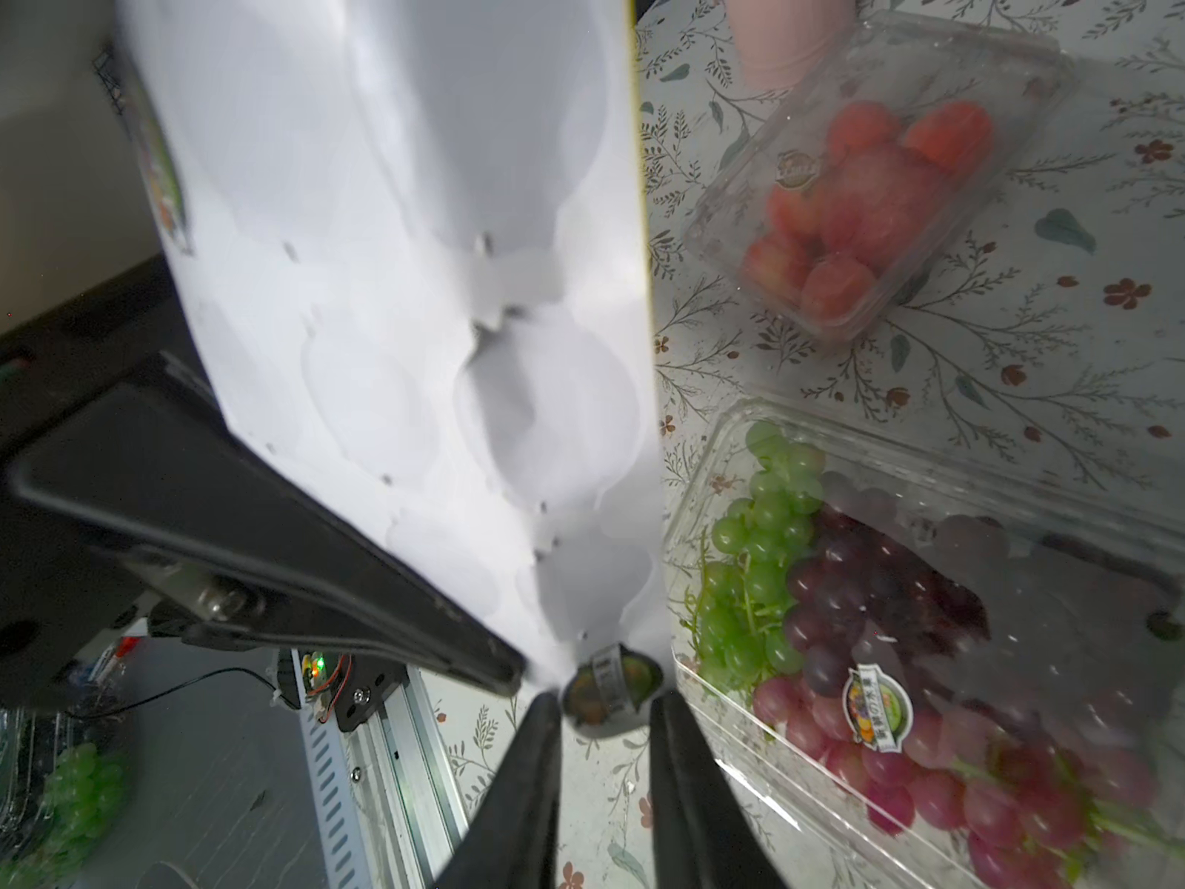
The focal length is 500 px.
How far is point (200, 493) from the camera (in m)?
0.079
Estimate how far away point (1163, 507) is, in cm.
21.4
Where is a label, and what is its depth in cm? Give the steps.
Position in the image: (875, 696)
Opposite edges: (861, 741), (891, 678)
Apparent span = √((891 − 861)² + (741 − 678)²) = 70 px
Real span ≈ 2.2 cm
Distance = focal length × real span / apparent span = 500 × 2.2 / 70 = 15.7 cm
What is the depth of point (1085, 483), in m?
0.230
